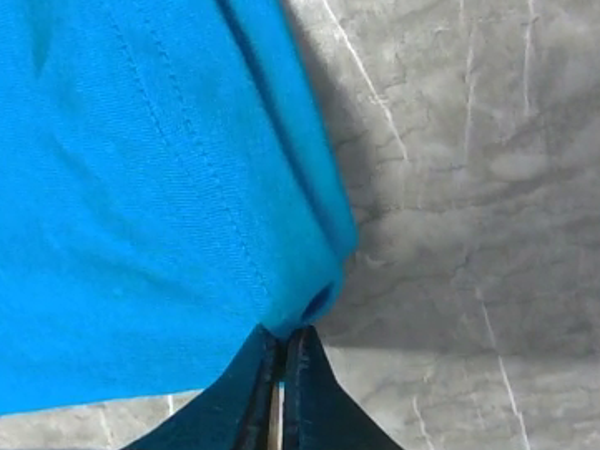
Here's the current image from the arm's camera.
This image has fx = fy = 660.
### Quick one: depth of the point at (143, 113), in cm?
approx. 13.3 cm

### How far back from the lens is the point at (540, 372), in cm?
approx. 14.2 cm

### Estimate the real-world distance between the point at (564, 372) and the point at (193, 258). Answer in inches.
approx. 3.4 in

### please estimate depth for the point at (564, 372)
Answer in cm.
approx. 14.0 cm

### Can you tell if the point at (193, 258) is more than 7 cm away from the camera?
yes

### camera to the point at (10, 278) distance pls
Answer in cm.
approx. 16.5 cm

